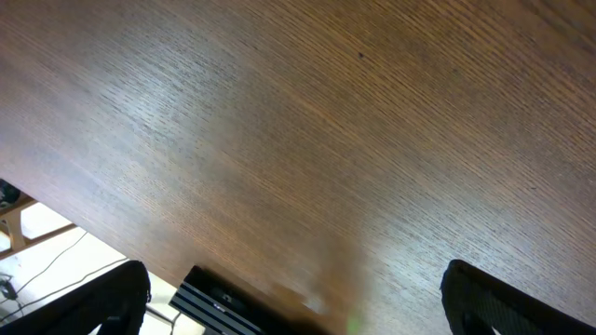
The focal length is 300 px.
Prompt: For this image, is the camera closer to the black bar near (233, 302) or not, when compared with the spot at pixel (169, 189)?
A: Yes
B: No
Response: B: No

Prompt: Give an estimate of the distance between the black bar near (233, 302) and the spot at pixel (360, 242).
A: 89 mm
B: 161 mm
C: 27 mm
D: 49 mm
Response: B: 161 mm

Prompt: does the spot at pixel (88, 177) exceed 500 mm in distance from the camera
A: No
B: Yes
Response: A: No

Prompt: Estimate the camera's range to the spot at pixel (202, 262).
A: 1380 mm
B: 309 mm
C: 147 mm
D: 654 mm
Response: B: 309 mm

